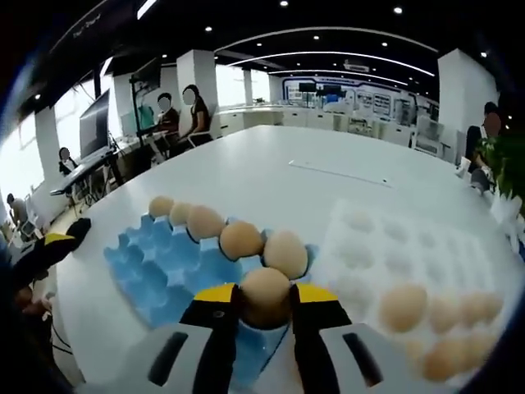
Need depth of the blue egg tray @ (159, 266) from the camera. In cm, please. approx. 14 centimetres
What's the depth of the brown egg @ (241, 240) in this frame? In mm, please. approx. 156 millimetres
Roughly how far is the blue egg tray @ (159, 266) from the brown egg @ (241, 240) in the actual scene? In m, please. approx. 0.09 metres
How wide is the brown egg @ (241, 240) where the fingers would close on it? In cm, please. approx. 4 centimetres
